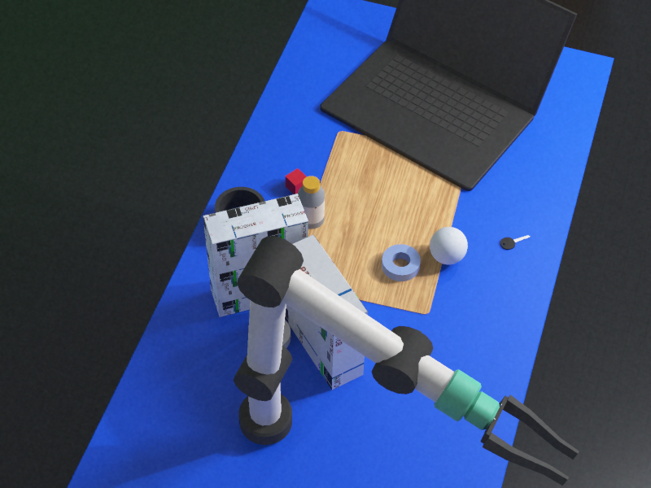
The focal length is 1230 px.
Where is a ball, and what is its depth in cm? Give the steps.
Location: (448, 246)
Edges: (430, 245), (467, 245)
Span in pixels = 467 − 430 = 37 px
True span ≈ 6.5 cm
Distance = focal length × true span / span in pixels = 1230 × 6.5 / 37 = 216.1 cm
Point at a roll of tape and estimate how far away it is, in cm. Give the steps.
Location: (397, 270)
Edges: (382, 262), (420, 262)
Span in pixels = 420 − 382 = 38 px
True span ≈ 6.7 cm
Distance = focal length × true span / span in pixels = 1230 × 6.7 / 38 = 216.9 cm
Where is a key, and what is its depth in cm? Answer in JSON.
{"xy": [511, 242], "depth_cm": 222.1}
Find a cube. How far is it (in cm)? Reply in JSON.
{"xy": [294, 180], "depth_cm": 226.6}
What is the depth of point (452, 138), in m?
2.358
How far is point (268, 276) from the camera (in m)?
1.609
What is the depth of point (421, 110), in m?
2.400
